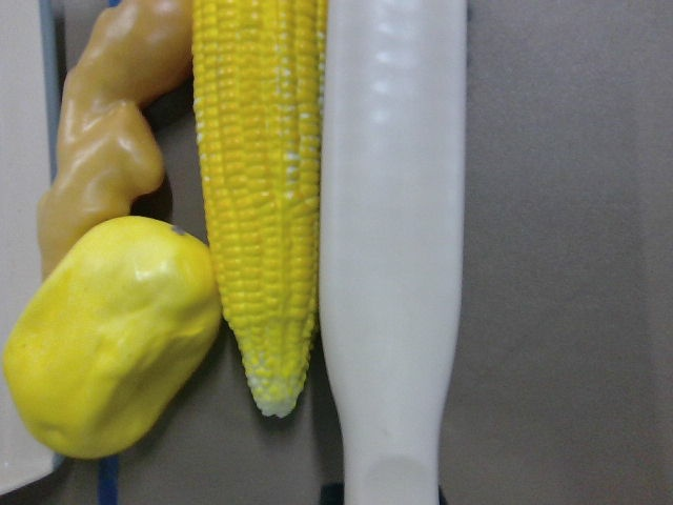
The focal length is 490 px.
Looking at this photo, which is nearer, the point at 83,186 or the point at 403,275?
the point at 403,275

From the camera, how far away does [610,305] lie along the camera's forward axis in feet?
0.566

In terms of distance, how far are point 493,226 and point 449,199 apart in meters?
0.063

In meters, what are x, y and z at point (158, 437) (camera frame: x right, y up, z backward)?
(-0.077, -0.079, -0.207)

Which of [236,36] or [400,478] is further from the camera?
[236,36]

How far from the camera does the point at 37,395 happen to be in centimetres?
15.8

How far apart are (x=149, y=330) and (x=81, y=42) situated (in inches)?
5.92

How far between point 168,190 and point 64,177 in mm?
41

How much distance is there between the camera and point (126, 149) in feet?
0.595

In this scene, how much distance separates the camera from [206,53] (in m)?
0.158

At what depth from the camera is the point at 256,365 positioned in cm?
16.3

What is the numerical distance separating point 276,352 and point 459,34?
111 millimetres

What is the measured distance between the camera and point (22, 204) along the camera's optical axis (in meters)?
0.220

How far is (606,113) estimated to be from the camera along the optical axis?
0.175 m

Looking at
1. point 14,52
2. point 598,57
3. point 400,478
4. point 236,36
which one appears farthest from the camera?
point 14,52

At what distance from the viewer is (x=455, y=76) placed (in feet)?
0.424

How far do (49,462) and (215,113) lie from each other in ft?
0.562

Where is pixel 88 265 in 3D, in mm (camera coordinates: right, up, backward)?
(-80, -5, -156)

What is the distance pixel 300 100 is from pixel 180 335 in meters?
0.085

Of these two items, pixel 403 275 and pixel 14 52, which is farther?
pixel 14 52

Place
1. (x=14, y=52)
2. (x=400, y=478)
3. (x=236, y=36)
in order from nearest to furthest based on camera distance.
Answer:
(x=400, y=478) → (x=236, y=36) → (x=14, y=52)

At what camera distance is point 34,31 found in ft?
0.726

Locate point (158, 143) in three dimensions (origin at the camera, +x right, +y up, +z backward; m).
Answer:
(-0.078, 0.047, -0.211)
